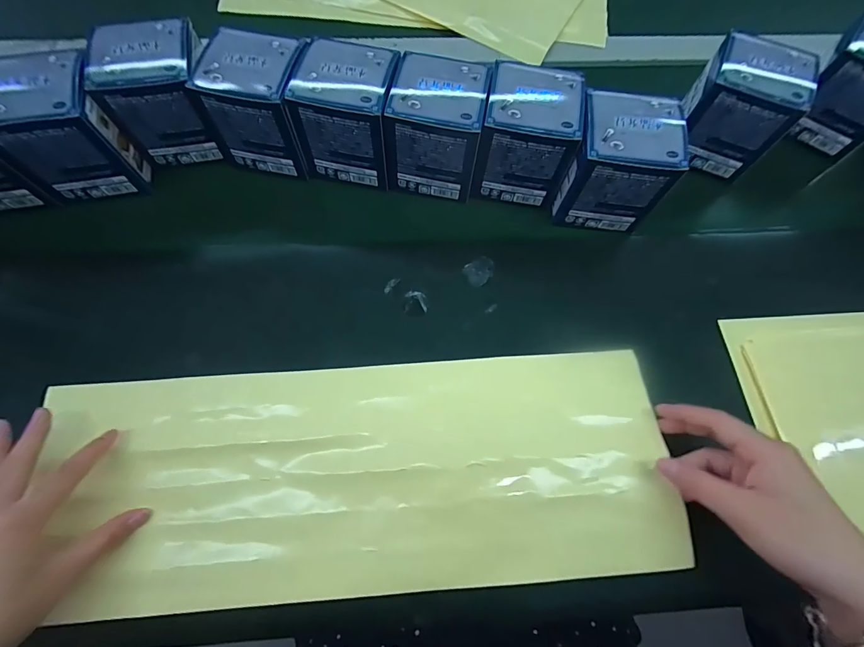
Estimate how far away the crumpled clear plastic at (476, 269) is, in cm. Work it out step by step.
Opposite edges: (466, 279), (494, 263)
Actual span ≈ 3.0 cm
Span in the image = sqrt((494 - 466)^2 + (279 - 263)^2) = 32 px
Focal length ≈ 390 px
Distance from the camera = focal length * actual span / span in the image = 390 * 3.0 / 32 = 36.6 cm
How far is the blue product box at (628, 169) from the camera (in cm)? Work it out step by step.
Opposite edges: (620, 92), (620, 231)
Actual span ≈ 12.7 cm
Span in the image = 231 - 92 = 139 px
Distance from the camera = focal length * actual span / span in the image = 390 * 12.7 / 139 = 35.6 cm
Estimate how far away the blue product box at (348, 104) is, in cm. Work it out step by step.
Opposite edges: (342, 41), (342, 181)
Actual span ≈ 13.1 cm
Span in the image = 181 - 41 = 140 px
Distance from the camera = focal length * actual span / span in the image = 390 * 13.1 / 140 = 36.5 cm
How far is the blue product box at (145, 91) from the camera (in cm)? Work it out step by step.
Opposite edges: (160, 20), (160, 165)
Actual span ≈ 13.6 cm
Span in the image = 165 - 20 = 145 px
Distance from the camera = focal length * actual span / span in the image = 390 * 13.6 / 145 = 36.6 cm
